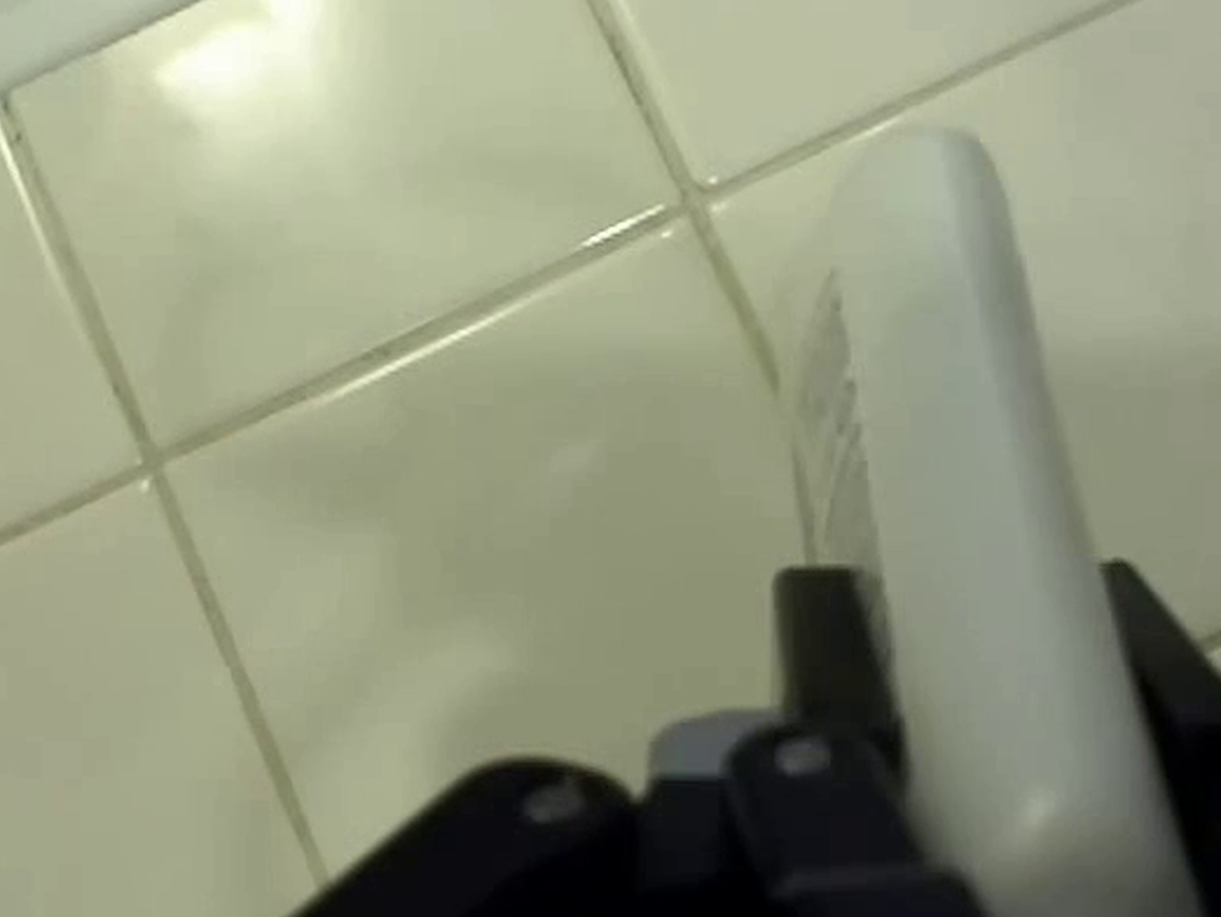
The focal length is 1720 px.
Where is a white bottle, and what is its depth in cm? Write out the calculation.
Pixel: (939, 504)
Edges: (876, 640), (1097, 579)
Span in the image = sqrt((1097 - 876)^2 + (640 - 579)^2) = 229 px
Actual span ≈ 1.9 cm
Depth = focal length * actual span / span in the image = 1720 * 1.9 / 229 = 14.3 cm
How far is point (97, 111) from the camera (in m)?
0.339
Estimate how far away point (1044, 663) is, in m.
0.139
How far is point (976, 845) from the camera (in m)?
0.129
